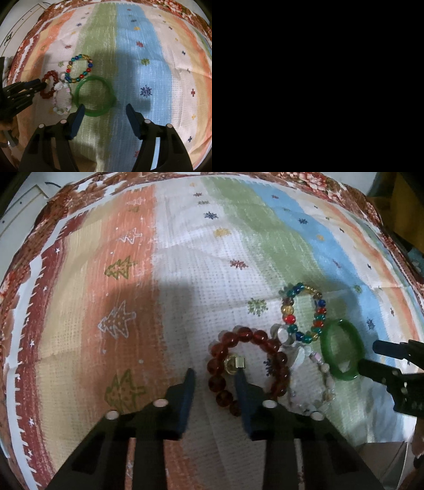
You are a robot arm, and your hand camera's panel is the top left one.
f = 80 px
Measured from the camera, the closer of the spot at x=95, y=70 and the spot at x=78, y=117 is the spot at x=78, y=117.
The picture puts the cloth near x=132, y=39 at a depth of 0.169 meters.
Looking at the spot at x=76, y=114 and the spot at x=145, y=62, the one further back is the spot at x=145, y=62.
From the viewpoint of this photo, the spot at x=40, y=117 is 0.143 meters away.
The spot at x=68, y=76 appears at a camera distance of 0.163 meters.
